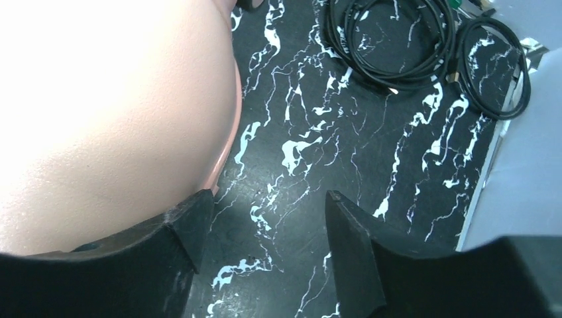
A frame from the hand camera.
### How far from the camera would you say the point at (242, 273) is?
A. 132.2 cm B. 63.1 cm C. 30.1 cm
C

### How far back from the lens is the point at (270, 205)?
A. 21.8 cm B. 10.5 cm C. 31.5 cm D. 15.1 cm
C

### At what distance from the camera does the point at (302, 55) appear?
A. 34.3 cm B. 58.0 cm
A

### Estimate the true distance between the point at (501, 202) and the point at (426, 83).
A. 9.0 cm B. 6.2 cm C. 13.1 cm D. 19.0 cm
D

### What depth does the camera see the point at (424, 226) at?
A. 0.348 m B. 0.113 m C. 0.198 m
A

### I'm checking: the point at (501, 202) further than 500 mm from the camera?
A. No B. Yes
A

